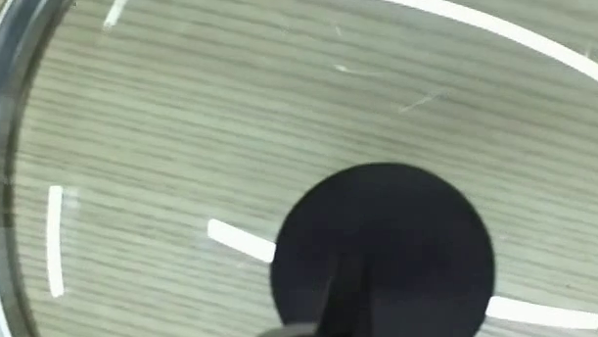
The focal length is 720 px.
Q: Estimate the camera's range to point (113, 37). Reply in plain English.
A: That's 0.25 m.
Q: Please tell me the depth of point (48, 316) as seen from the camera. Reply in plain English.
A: About 0.27 m.
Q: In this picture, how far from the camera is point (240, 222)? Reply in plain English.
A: The depth is 0.26 m.
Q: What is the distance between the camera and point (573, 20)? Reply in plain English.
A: Depth: 0.23 m.
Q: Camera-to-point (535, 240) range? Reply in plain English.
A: Somewhere near 0.24 m.
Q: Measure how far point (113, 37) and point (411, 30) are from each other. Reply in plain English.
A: The distance is about 0.10 m.
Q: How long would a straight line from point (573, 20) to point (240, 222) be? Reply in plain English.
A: 0.13 m
